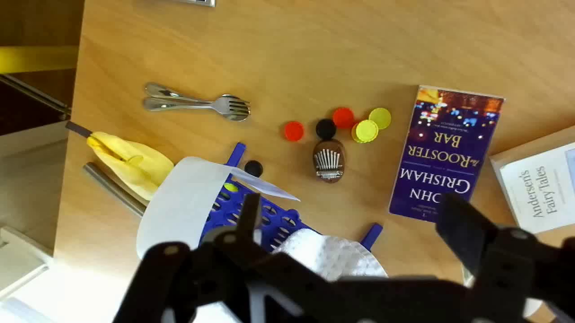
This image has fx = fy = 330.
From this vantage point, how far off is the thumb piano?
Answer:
Approximately 19.6 inches
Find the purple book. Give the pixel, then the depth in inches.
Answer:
x=444, y=153, 17.8 inches
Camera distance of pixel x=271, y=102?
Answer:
Approximately 20.3 inches
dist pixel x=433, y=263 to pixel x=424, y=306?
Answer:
Approximately 20.1 inches
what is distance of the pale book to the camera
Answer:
Approximately 17.1 inches
